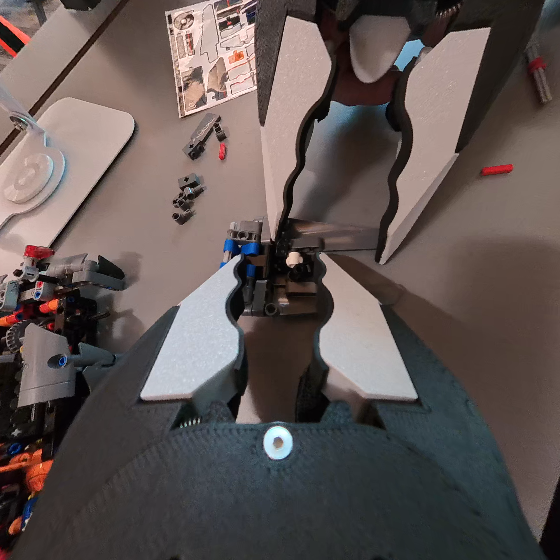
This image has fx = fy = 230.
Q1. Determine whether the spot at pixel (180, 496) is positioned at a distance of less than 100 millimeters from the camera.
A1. Yes

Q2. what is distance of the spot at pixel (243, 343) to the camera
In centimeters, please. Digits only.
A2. 7.7

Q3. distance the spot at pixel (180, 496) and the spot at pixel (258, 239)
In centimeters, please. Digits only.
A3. 13.3

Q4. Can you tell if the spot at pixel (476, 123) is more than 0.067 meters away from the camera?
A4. Yes

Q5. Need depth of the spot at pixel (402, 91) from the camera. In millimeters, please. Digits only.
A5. 100

